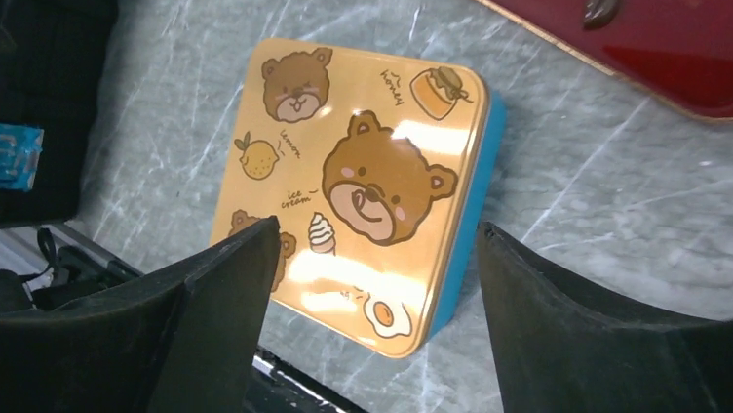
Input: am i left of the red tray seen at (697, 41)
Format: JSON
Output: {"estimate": true}
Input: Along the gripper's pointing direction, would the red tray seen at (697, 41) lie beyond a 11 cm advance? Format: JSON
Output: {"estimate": true}
